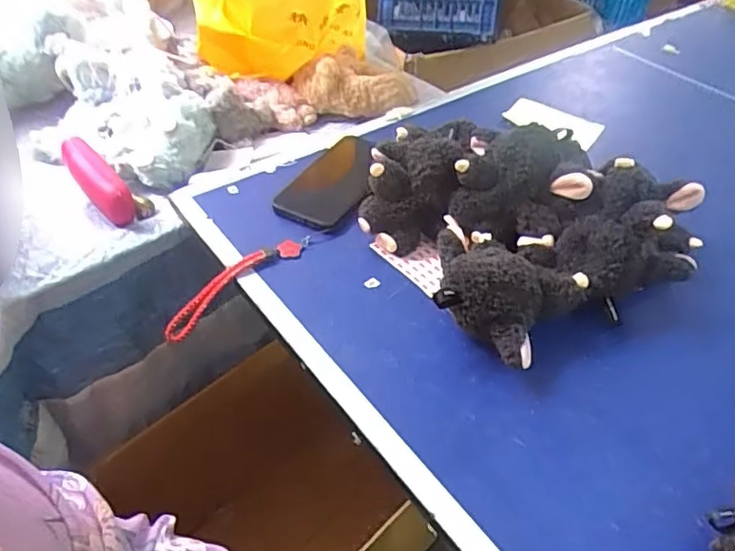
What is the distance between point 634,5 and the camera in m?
2.136

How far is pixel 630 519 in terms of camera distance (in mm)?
379

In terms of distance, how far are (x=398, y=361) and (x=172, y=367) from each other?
14.33 inches

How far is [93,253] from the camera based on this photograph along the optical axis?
58.0 cm

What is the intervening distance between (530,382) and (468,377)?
4.8 centimetres

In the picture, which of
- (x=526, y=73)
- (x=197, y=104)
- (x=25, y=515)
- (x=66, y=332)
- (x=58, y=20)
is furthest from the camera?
(x=526, y=73)

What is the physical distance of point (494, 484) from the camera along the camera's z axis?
1.295ft

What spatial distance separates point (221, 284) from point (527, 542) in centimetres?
32.9

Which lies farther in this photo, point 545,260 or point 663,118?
point 663,118

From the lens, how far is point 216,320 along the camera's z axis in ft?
2.378

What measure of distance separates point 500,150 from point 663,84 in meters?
0.412

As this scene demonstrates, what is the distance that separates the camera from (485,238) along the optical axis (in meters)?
0.524

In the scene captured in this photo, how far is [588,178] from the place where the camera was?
0.491 metres

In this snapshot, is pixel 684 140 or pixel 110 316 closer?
pixel 110 316

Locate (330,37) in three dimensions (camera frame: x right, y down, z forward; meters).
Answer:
(-0.052, -0.334, 0.791)

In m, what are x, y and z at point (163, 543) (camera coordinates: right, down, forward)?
(-0.122, 0.160, 0.336)

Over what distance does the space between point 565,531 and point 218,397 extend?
0.642m

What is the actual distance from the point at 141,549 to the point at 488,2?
5.181 ft

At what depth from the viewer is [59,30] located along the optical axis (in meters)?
0.734

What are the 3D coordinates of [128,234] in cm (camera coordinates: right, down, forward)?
(-25.3, -4.4, 59.7)

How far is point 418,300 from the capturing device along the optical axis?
20.31 inches

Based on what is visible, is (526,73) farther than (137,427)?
Yes

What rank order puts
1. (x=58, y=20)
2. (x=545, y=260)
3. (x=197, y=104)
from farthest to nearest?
(x=58, y=20), (x=197, y=104), (x=545, y=260)
